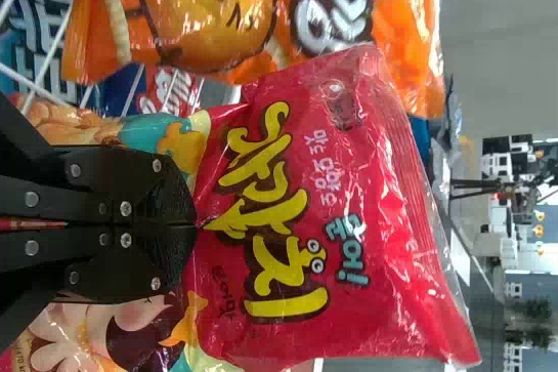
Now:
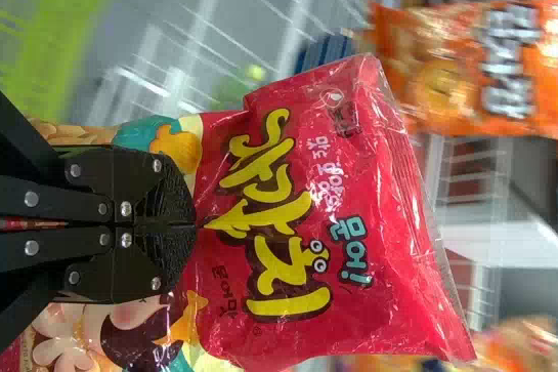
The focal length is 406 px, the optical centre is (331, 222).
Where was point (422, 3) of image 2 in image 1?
out of view
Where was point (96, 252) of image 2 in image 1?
on the gripper
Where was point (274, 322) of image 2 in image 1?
moved
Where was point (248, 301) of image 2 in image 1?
moved
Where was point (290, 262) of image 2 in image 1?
moved
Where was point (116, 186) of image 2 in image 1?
on the gripper
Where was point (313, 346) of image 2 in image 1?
moved
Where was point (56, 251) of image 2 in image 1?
on the gripper
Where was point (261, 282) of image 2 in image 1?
moved
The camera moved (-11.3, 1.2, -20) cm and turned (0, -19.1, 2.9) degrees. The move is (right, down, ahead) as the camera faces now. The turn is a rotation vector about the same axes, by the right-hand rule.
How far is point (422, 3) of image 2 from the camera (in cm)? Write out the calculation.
In image 1: out of view, so can't triangulate
Depth by eye ≈ 47.7 cm
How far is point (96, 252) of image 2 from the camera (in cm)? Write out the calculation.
In image 1: it moves with the camera, so can't triangulate
Depth by eye ≈ 11.5 cm
